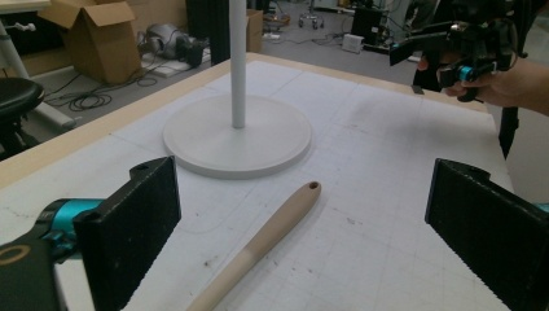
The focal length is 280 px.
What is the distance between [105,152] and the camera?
356 mm

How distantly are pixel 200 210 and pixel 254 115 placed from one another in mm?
197

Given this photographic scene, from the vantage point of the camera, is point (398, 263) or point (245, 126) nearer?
point (398, 263)

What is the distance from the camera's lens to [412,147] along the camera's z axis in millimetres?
408

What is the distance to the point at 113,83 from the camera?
2012mm

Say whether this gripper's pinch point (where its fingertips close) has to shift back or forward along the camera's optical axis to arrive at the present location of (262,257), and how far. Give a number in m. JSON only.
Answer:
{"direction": "forward", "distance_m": 0.126}

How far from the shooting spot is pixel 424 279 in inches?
9.21

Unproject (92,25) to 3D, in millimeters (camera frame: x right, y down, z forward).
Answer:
(-1134, -813, 1744)

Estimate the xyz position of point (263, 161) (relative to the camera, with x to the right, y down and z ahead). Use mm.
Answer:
(-12, 8, 341)

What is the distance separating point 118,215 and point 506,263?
0.293 feet

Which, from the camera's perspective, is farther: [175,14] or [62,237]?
[175,14]

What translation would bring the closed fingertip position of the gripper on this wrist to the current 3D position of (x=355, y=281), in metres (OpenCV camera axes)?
(0.056, 0.097, 0.116)

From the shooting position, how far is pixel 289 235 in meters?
0.264

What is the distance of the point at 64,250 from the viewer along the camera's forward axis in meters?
0.063

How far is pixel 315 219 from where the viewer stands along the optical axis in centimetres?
28.3

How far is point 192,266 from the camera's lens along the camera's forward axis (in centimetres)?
23.1

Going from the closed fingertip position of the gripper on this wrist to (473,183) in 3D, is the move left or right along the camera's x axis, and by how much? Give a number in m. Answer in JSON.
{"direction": "right", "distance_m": 0.043}

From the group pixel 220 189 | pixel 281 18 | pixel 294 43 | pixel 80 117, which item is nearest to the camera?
pixel 220 189

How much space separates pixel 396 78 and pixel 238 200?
8.741 ft

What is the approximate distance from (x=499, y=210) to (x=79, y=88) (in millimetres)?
2397

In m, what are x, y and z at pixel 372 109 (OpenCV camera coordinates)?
(0.178, -0.082, 0.505)

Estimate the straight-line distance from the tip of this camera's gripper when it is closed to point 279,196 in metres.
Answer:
0.200

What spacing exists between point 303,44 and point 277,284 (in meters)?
3.523

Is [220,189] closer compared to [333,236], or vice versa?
[333,236]

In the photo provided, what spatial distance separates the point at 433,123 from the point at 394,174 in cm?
18.8

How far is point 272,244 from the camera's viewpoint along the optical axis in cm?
24.6

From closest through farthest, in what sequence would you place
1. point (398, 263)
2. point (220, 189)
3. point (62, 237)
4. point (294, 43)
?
point (62, 237), point (398, 263), point (220, 189), point (294, 43)
